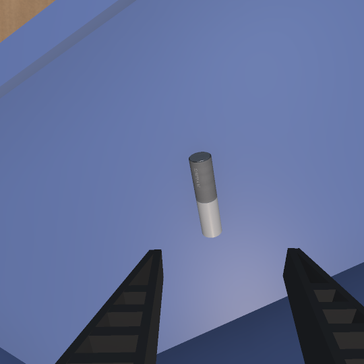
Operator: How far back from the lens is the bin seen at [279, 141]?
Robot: Approximately 15.6 centimeters.
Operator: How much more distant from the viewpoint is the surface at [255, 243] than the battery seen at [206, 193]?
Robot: Approximately 2.9 centimeters.
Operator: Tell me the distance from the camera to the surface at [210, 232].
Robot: Approximately 16.9 centimeters.
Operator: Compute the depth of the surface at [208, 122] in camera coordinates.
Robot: Approximately 15.1 centimeters.
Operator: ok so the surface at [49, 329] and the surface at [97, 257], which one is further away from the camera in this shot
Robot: The surface at [49, 329].
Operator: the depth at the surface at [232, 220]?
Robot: Approximately 17.8 centimeters.
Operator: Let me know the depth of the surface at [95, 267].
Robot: Approximately 19.3 centimeters.
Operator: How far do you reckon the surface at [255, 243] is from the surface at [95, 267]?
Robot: Approximately 9.1 centimeters.
